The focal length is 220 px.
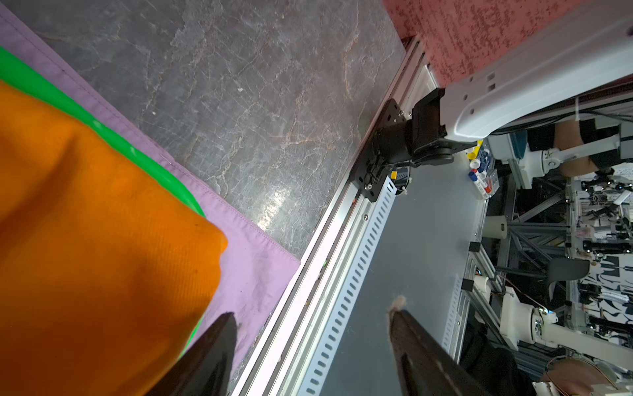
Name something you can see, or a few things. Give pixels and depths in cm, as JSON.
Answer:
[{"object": "orange cloth", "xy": [85, 240], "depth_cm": 8.7}]

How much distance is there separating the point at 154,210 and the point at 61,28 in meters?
0.20

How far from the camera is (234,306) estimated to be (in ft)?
0.76

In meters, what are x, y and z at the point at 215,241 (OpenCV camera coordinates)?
(-0.050, 0.021, 0.111)

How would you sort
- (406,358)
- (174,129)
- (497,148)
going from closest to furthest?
1. (406,358)
2. (174,129)
3. (497,148)

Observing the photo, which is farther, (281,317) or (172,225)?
(281,317)

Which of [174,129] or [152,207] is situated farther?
[174,129]

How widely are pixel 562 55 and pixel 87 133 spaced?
0.31 meters

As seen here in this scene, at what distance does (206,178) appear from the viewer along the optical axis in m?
0.24

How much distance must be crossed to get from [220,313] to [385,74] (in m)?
0.47

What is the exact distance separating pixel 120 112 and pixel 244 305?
209mm

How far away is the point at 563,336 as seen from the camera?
687mm

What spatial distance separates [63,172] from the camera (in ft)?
0.28

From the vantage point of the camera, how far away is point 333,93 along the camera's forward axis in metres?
0.36

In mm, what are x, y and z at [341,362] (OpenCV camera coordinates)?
(40, 237, 336)

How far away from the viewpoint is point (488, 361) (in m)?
0.82

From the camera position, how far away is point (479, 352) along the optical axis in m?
0.84

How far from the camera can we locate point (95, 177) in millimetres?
90
